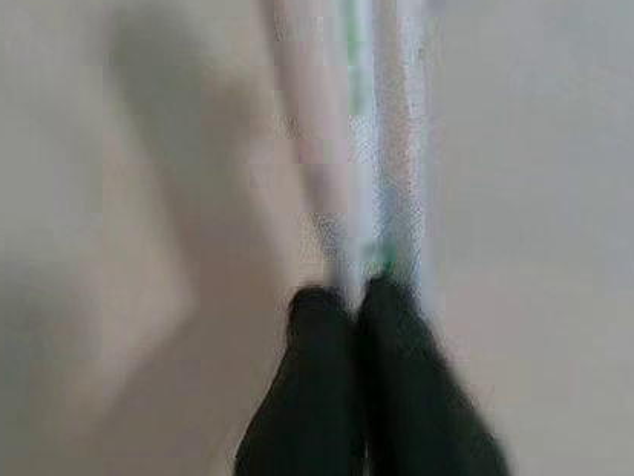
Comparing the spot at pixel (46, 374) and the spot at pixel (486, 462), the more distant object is the spot at pixel (46, 374).
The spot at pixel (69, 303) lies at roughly 166 mm from the camera.
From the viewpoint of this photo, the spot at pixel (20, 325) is 163 mm away.
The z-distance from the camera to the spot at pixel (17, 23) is 191 mm.
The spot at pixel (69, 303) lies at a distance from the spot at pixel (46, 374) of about 19 mm.
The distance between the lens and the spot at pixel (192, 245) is 173 mm.
